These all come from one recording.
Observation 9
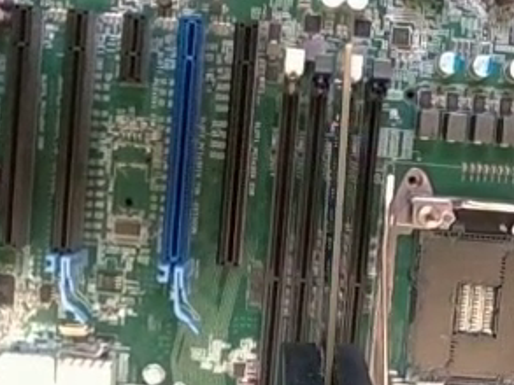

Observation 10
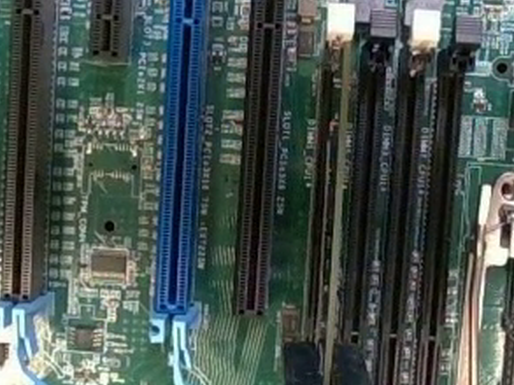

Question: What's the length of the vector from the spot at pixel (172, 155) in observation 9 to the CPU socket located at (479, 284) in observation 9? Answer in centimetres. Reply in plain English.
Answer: Straight-line distance, the spot at pixel (172, 155) in observation 9 to the CPU socket located at (479, 284) in observation 9: 12.6 centimetres.

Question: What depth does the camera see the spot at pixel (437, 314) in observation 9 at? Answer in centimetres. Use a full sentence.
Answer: The range from the camera to the spot at pixel (437, 314) in observation 9 is 26.3 centimetres.

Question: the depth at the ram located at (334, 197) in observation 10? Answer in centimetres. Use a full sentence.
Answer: Measured from the camera, the ram located at (334, 197) in observation 10 is 18.1 centimetres away.

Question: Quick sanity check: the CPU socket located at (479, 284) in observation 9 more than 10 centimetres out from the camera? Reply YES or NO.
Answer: YES

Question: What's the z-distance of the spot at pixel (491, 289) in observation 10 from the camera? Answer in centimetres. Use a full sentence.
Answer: The range from the camera to the spot at pixel (491, 289) in observation 10 is 18.5 centimetres.

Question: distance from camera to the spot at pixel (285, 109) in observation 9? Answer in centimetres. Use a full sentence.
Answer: The camera is separated from the spot at pixel (285, 109) in observation 9 by 25.3 centimetres.

